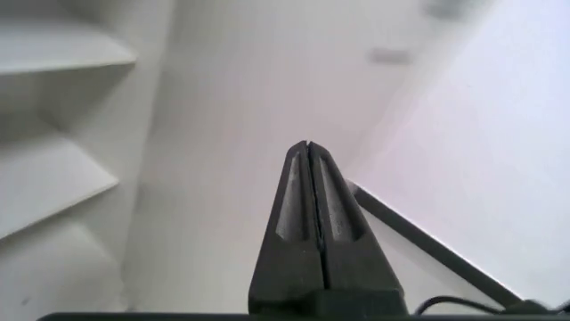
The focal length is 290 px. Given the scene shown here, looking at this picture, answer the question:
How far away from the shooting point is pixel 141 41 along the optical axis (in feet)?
0.953

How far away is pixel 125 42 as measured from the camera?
0.971 ft

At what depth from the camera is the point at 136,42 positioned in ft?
0.959

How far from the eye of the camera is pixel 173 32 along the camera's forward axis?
0.278 meters
